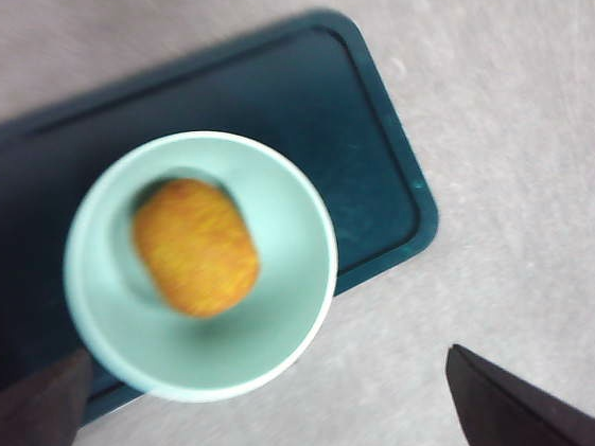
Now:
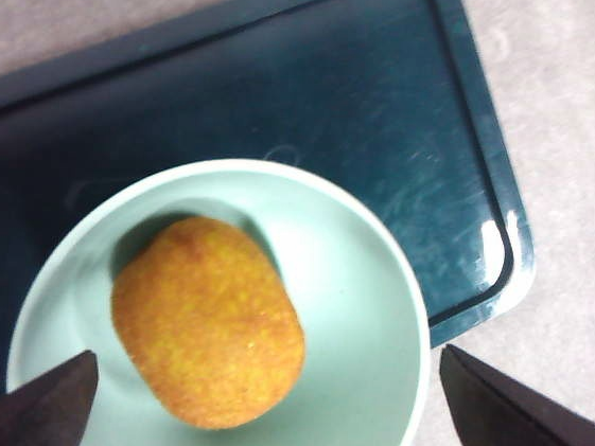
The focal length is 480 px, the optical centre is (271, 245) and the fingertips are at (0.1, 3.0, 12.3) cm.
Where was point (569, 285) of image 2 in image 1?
[473, 238]
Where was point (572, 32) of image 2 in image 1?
[454, 57]
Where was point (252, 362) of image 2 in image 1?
[222, 263]
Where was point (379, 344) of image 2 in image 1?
[306, 265]
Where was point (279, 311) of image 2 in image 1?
[239, 232]
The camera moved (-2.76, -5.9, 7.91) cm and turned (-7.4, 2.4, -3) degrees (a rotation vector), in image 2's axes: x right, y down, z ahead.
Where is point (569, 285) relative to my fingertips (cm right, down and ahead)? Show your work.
Same point in image 1: (473, 238)
Lens distortion: small
With the camera's turn undone = (473, 238) rotated by (7.4, -2.4, 3) degrees = (453, 186)
Parallax in x = 453 - 569 = -116 px
Pixels from centre = 453 - 271 = 182 px
Depth = (focal length * move right - pixels from centre * move ahead) / parallax = (480 * (-2.76) - 182 * 7.91) / (-116) = (-1324.8 - 1439.62) / (-116) = -2764.42 / (-116) = 23.8 cm
Right of the camera: about 14.6 cm
Down from the camera: about 2.0 cm
Offset = (right, down, depth) - fingertips = (14.6, 2.0, 23.8) - (0.1, 3.0, 12.3) = (14.5, -1.0, 11.5) cm
Between the fingers? no
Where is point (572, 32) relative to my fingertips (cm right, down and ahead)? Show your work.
Same point in image 1: (454, 57)
Lens distortion: small
With the camera's turn undone = (454, 57) rotated by (7.4, -2.4, 3) degrees = (453, -5)
Parallax in x = 453 - 572 = -119 px
Pixels from centre = 453 - 271 = 182 px
Depth = (focal length * move right - pixels from centre * move ahead) / parallax = (480 * (-2.76) - 182 * 7.91) / (-119) = (-1324.8 - 1439.62) / (-119) = -2764.42 / (-119) = 23.2 cm
Right of the camera = (x - centre x) * depth / focal length = (572 - 271) * 23.2 / 480 = 14.5 cm
Down from the camera = (y - centre y) * depth / focal length = (32 - 245) * 23.2 / 480 = -10.3 cm
Offset = (right, down, depth) - fingertips = (14.5, -10.3, 23.2) - (0.1, 3.0, 12.3) = (14.4, -13.3, 10.9) cm
Between the fingers? no
